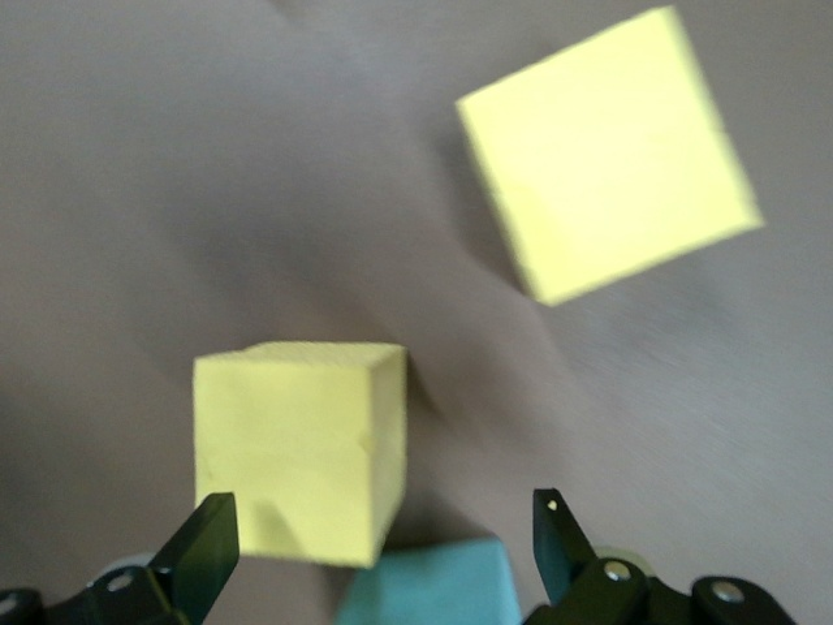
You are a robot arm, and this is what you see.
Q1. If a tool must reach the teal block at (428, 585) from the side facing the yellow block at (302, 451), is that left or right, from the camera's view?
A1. left

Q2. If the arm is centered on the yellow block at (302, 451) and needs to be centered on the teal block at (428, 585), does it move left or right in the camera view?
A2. right

